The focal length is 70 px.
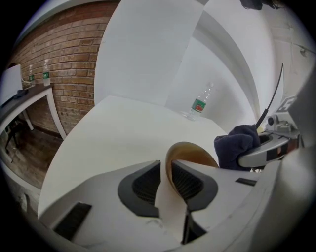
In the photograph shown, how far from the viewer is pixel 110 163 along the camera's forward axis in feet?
0.362

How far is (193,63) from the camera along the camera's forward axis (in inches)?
17.19

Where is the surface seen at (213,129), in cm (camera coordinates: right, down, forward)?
(33.4, 3.7, 42.6)

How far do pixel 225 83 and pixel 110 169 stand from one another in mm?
1022

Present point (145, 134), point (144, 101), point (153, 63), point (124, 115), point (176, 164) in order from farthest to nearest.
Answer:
1. point (144, 101)
2. point (153, 63)
3. point (124, 115)
4. point (145, 134)
5. point (176, 164)

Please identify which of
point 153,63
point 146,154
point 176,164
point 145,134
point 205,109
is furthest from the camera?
point 205,109

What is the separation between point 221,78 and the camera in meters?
0.541

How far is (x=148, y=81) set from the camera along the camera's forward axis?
33.4 cm

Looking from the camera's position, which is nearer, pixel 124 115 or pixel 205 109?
pixel 124 115

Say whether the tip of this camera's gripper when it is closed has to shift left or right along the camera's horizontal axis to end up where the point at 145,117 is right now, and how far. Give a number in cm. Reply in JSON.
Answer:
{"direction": "left", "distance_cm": 7.2}

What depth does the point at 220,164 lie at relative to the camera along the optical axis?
0.341 feet

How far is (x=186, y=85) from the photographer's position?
533 millimetres

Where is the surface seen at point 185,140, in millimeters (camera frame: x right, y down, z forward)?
(79, 58, 242)

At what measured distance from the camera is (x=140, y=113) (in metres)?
0.290

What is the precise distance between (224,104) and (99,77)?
1.175 metres

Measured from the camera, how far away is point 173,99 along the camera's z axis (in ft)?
1.915

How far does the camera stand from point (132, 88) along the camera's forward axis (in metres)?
0.338

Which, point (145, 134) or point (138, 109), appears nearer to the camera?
point (145, 134)

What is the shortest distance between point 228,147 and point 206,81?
672 millimetres

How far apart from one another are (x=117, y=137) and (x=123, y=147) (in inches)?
1.32

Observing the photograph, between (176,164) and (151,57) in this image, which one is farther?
(151,57)

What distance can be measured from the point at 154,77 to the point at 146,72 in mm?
46

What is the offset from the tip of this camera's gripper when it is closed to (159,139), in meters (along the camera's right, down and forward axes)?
(-0.016, -0.009, 0.099)

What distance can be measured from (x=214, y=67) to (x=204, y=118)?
18.78 inches

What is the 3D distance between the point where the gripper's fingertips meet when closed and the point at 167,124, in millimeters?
183

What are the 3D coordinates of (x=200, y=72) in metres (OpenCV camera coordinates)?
(0.305, -0.418, 0.484)
